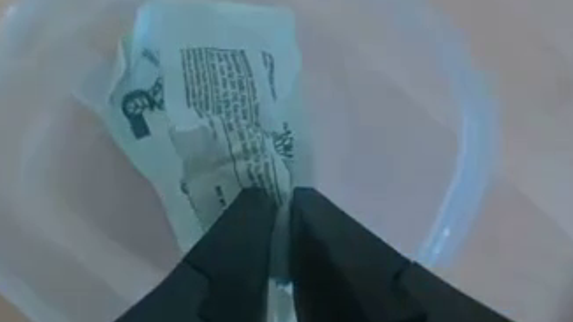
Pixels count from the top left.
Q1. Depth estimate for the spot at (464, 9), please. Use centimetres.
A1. roughly 19.2 centimetres

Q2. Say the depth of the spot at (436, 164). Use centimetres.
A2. roughly 18.4 centimetres

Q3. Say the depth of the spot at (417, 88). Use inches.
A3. roughly 7.2 inches

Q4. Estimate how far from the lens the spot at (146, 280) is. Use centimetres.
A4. roughly 14.9 centimetres

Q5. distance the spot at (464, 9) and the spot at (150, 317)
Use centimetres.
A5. roughly 16.3 centimetres

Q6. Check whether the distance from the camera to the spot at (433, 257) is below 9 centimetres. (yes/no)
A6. no

